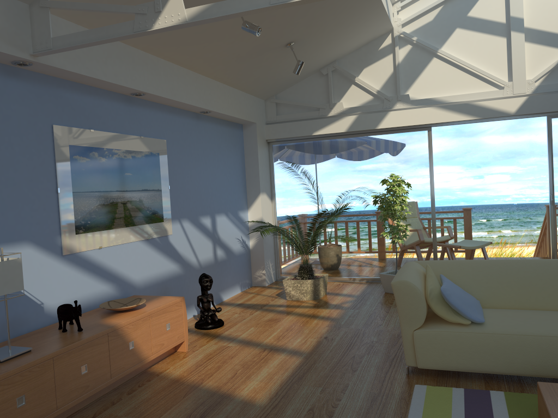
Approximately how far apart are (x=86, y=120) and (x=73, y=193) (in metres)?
0.60

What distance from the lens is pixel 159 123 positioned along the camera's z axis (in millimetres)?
4694

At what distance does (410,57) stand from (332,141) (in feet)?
4.70

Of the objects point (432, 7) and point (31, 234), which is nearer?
point (31, 234)

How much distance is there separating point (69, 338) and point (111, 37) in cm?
183

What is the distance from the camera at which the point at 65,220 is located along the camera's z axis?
3509mm

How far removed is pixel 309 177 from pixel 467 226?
115 inches

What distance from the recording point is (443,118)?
19.3ft

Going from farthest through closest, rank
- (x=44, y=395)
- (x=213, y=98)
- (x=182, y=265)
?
(x=213, y=98) → (x=182, y=265) → (x=44, y=395)

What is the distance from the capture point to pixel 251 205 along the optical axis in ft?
21.4

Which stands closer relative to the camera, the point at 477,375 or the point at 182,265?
the point at 477,375

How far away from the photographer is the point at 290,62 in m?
5.80

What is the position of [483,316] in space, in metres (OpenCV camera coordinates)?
(1.35, 0.71, 3.18)

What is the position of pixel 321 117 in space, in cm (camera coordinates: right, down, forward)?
(57, -123, 653)

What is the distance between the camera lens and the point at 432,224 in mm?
6122

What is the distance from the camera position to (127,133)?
4.23m

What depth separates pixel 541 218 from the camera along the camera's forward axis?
37.6 feet

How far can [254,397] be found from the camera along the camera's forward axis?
119 inches

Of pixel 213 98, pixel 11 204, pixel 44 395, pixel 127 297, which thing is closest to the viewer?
pixel 44 395

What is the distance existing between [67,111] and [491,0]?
16.2 ft

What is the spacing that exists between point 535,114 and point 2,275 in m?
5.55

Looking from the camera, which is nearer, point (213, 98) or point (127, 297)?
point (127, 297)

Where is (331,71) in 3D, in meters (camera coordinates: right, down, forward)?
(0.70, -1.83, 6.40)
